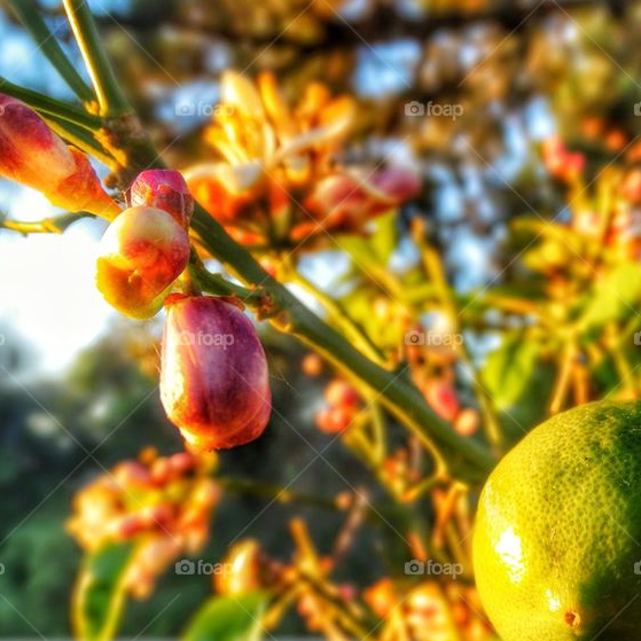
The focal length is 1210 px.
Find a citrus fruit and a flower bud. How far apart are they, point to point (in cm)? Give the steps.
Citrus fruit: at (628, 550), depth ~ 17.6 cm
Flower bud: at (213, 373), depth ~ 16.7 cm
Difference across the image ~ 6.4 cm
Depth difference = 17.6 - 16.7 = 0.9 cm
Total distance = sqrt(difference across the image**2 + depth difference**2) = sqrt(6.4**2 + 0.9**2) = 6.5 cm
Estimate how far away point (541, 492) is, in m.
0.181
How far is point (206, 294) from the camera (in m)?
0.171
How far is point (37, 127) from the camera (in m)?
0.170
